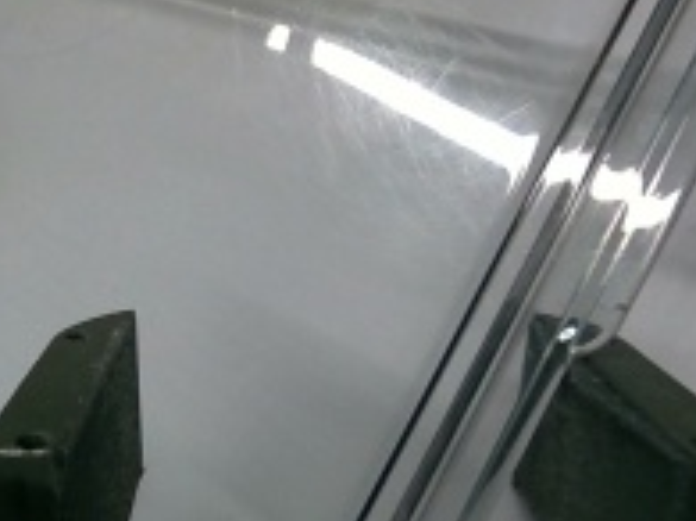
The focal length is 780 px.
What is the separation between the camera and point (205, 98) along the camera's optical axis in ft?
0.54

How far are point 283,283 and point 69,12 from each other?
107mm

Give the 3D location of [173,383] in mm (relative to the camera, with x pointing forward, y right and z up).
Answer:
(127, -29, -21)

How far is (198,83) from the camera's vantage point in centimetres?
16.7

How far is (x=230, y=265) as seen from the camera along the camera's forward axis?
13.8 centimetres

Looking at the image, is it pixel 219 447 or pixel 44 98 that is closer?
pixel 219 447

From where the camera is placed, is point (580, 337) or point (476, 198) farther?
point (476, 198)

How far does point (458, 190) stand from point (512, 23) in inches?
1.59

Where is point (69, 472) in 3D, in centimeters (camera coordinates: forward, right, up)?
(6.6, -2.5, -1.9)

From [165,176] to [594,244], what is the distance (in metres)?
0.08

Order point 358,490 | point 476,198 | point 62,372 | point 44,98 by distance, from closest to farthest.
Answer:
1. point 62,372
2. point 358,490
3. point 476,198
4. point 44,98

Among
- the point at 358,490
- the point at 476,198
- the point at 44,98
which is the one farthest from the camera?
the point at 44,98

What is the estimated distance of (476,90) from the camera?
5.84 inches

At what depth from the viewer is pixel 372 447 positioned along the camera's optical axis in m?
0.11

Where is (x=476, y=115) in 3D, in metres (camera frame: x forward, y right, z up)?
(0.145, 0.023, 0.026)

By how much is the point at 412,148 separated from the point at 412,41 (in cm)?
2.8

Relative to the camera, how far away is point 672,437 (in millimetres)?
71

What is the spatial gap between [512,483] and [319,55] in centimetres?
10.3

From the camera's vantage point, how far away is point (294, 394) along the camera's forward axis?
0.397 feet

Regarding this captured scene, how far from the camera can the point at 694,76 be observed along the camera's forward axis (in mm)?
132

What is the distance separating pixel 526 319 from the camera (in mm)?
101

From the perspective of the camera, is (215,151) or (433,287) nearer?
(433,287)

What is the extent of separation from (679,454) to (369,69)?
0.11m
